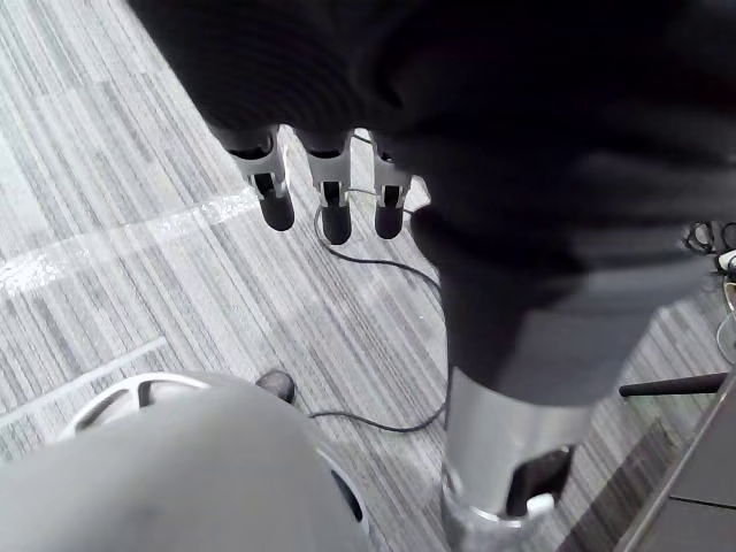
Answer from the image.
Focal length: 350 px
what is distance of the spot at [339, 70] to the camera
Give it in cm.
5.3 cm
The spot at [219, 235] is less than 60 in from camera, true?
yep
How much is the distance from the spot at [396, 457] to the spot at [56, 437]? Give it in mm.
519 mm
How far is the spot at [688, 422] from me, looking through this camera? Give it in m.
0.856 m
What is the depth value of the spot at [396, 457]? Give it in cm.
63.5 cm
